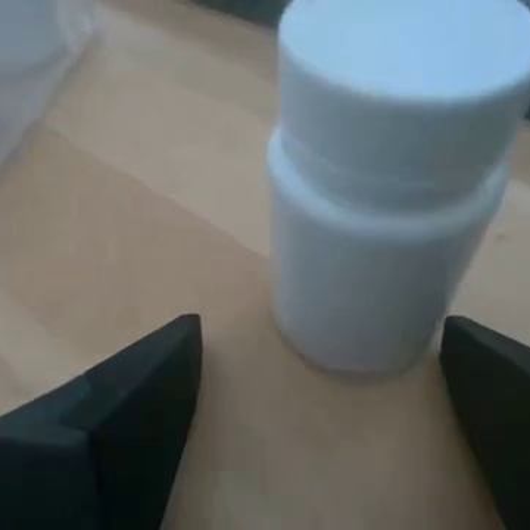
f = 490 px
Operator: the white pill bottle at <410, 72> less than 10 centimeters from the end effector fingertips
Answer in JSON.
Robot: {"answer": true}
